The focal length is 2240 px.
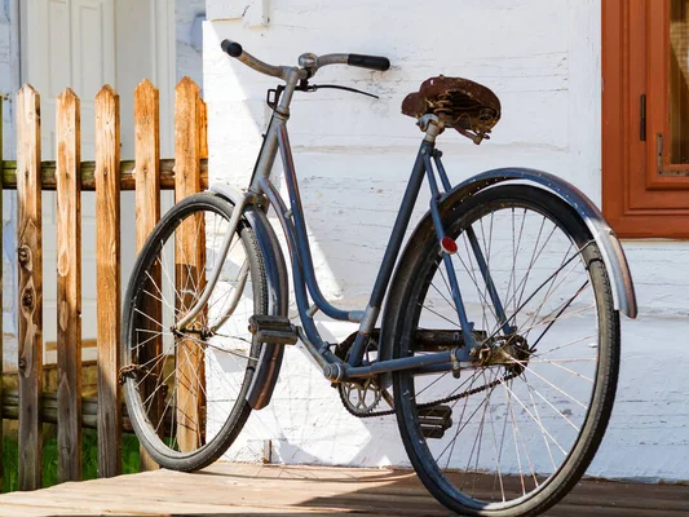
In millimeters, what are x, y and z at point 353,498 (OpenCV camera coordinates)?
(26, 699, 6526)

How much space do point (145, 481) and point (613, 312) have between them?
2.32 m

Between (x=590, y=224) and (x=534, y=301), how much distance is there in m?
2.05

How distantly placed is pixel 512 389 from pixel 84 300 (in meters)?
6.67

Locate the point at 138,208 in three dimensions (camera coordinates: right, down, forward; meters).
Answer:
(-0.77, -0.19, 8.41)

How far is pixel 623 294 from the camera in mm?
5164

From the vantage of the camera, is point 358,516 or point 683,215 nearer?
point 358,516

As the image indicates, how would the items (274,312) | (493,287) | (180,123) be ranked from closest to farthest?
(493,287)
(274,312)
(180,123)

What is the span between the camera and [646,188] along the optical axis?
7192 millimetres

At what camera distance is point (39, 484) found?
898 cm

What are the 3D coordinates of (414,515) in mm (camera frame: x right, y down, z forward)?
(186, 683, 5965)

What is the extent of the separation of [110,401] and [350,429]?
4.06 ft

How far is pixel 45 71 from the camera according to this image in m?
13.2

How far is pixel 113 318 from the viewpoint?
8.55 m

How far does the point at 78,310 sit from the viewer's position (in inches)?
346

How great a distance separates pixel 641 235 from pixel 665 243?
0.08 m

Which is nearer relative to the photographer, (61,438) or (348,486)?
(348,486)

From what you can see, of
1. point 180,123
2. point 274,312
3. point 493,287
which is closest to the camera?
point 493,287

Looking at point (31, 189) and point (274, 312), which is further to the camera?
point (31, 189)

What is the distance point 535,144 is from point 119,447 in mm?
2204

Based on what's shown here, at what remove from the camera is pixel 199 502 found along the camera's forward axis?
633cm

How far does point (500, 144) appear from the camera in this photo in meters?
7.45

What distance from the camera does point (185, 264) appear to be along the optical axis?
819 cm
